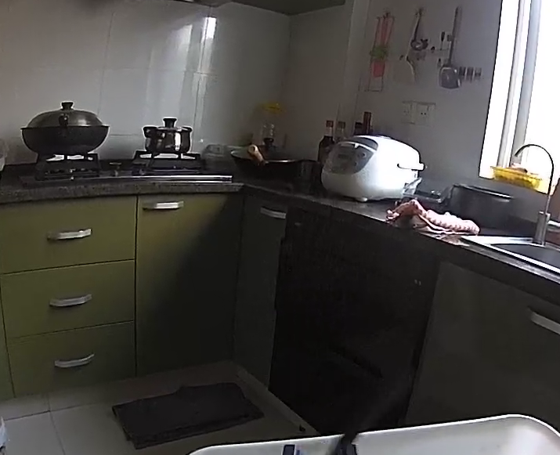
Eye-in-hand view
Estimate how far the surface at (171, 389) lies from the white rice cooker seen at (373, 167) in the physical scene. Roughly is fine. 4 feet
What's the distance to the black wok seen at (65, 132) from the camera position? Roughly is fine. 5 feet
